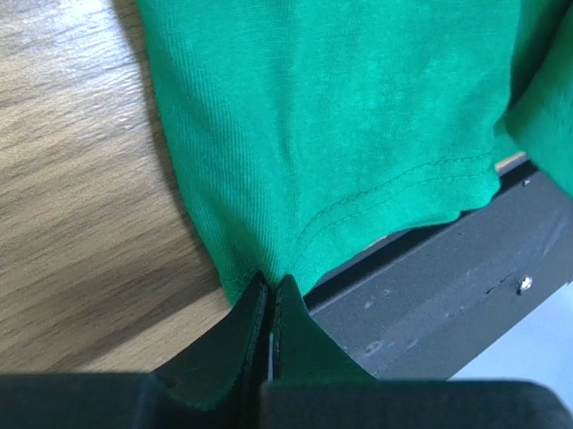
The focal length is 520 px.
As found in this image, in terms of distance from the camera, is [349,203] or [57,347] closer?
[57,347]

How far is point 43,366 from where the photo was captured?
131mm

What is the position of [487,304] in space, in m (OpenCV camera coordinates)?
(0.113, 0.051, 0.287)

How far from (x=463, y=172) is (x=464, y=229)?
0.178 feet

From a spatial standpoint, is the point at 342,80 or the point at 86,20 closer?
the point at 86,20

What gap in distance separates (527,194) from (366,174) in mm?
132

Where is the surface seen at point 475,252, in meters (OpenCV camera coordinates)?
(0.094, 0.019, 0.253)

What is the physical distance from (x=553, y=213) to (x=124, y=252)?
0.812ft

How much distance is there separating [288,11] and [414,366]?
0.200m

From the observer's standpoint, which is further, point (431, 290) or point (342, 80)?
point (431, 290)

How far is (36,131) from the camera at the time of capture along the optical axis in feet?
0.340

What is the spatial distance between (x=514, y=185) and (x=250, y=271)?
6.37 inches

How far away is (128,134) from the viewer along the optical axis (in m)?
0.116

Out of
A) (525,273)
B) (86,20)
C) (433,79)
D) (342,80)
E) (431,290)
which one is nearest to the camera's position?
(86,20)

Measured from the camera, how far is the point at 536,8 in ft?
0.590

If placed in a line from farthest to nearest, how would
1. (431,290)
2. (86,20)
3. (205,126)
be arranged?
(431,290), (205,126), (86,20)

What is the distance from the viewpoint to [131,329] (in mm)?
143

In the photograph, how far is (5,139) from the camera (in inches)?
3.97

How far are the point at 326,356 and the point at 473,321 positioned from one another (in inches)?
8.87

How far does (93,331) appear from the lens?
0.444 ft

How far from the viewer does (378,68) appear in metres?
0.154

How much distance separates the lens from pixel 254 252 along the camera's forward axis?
0.140 metres

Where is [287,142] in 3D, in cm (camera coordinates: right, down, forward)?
(0.0, -1.9, 13.8)
